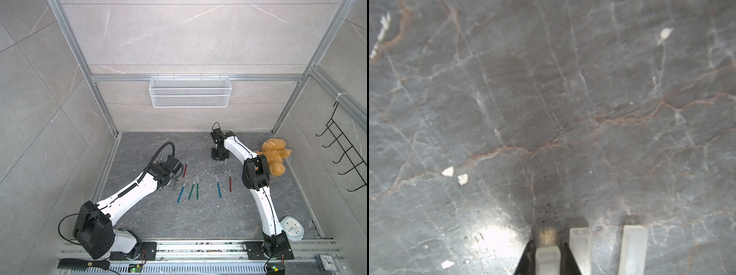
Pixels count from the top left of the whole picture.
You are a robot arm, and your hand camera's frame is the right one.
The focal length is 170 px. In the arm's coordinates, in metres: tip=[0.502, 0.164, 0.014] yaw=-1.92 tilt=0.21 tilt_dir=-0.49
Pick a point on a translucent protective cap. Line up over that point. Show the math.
Translucent protective cap: pixel (547, 265)
Where the gripper would land: (550, 249)
Error right in the image ≈ -0.002 m
Error up in the image ≈ 0.005 m (measured in the arm's xy plane; from this camera angle, the point appears below the landing spot)
Image right, in the arm's axes = (cos(yaw), sin(yaw)) = (cos(-1.92), sin(-1.92)) = (-0.342, -0.940)
Image up, in the arm's axes = (-sin(yaw), cos(yaw)) = (0.940, -0.342)
Move = error right * image right + error up * image up = -0.002 * (-0.342, -0.940) + 0.005 * (0.940, -0.342) = (0.005, 0.000) m
Target = tip + move = (0.502, 0.164) + (0.005, 0.000) = (0.507, 0.164) m
Distance to move = sqrt(0.005^2 + 0.000^2) = 0.005 m
Lined up before the move (within 0.02 m)? 0.005 < 0.02, so yes
